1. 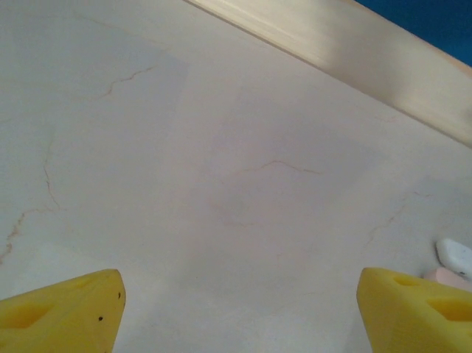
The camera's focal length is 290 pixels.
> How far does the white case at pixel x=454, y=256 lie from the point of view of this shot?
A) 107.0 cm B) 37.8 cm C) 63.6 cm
B
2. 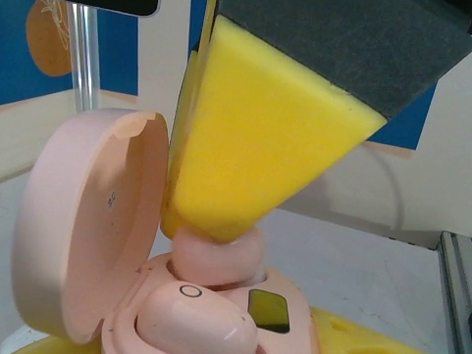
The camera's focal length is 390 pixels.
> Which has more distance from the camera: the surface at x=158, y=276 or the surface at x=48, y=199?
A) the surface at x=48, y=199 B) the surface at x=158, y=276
B
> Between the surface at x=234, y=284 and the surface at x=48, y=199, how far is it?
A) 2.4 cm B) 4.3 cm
B
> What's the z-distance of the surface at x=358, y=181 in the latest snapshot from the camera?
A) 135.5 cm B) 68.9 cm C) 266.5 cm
B
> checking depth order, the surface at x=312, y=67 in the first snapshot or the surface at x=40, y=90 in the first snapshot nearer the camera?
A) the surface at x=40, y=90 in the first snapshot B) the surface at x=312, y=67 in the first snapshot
A
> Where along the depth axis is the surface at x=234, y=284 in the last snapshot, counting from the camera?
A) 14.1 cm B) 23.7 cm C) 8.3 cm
C
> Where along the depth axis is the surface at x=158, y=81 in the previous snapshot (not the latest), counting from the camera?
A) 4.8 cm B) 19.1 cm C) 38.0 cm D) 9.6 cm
C
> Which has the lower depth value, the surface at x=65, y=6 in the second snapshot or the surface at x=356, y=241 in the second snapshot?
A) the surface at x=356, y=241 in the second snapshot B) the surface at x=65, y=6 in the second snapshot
A
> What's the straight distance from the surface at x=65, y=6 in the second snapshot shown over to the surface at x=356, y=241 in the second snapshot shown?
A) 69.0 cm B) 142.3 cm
A
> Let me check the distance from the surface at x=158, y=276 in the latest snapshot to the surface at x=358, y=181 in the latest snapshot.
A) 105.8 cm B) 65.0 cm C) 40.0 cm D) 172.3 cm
B
